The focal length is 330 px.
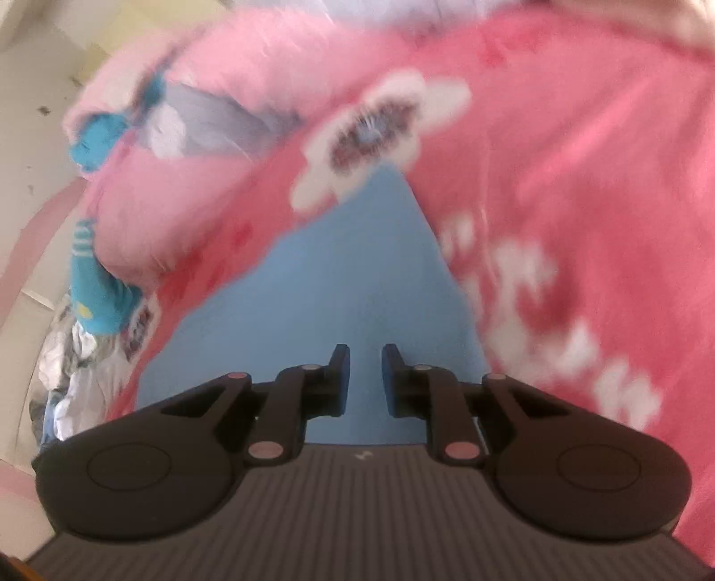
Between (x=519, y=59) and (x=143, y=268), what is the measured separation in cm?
69.1

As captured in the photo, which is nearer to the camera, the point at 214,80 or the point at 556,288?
the point at 556,288

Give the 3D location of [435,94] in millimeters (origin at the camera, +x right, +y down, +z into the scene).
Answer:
(79, -199, 325)

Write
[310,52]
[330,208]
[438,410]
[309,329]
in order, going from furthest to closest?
[310,52] > [330,208] > [309,329] > [438,410]

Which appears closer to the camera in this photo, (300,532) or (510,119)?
(300,532)

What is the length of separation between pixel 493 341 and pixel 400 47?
0.439 meters

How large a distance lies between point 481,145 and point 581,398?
0.645ft

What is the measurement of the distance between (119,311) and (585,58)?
924 millimetres

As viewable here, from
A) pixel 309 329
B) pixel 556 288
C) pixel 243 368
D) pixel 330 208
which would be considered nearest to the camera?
pixel 556 288

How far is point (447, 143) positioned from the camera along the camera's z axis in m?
0.263

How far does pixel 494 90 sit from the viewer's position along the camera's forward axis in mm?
265

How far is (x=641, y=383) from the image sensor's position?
92mm

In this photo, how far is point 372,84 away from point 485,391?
0.472 m

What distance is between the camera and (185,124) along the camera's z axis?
1.424 feet

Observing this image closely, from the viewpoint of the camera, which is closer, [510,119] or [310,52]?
[510,119]

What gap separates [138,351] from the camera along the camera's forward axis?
1.790ft

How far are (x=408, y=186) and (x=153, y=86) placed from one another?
1.727 feet

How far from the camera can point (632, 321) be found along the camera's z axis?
10.5cm

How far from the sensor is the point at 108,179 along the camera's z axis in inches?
19.91

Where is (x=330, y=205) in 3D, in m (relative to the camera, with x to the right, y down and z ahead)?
(-0.034, -0.071, 0.333)

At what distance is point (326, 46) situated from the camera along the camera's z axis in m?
0.359

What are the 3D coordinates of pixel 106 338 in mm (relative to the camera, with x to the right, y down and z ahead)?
(-726, 179, 724)

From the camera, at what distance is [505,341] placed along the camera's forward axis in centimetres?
14.4
